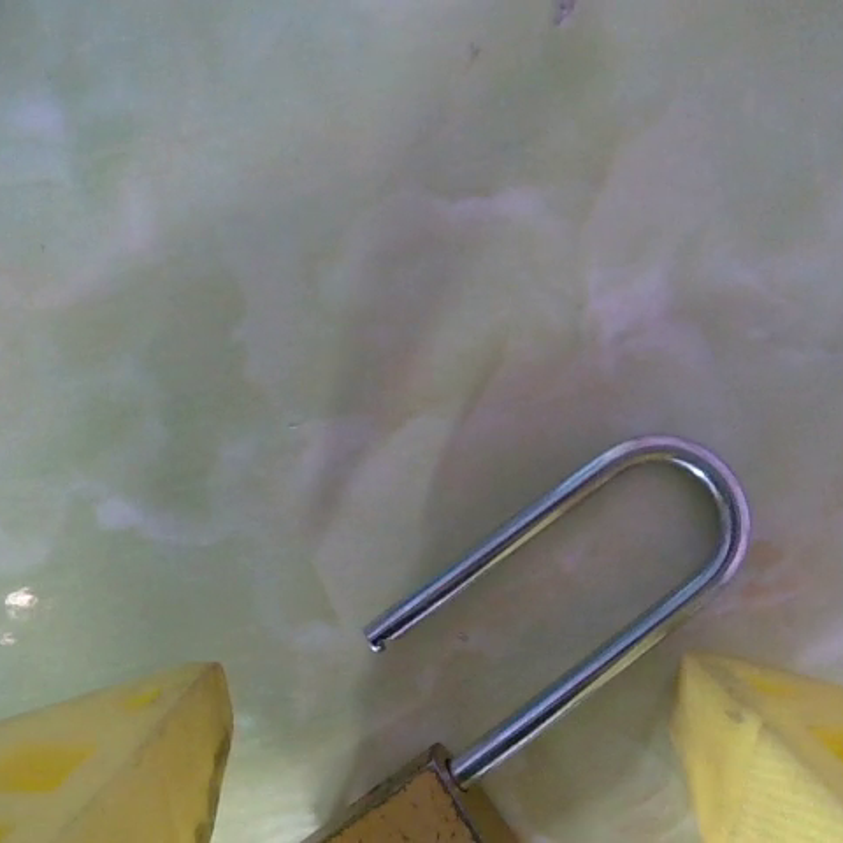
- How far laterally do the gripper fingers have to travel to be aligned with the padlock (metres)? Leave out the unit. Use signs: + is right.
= -0.003
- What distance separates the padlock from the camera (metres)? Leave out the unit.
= 0.088
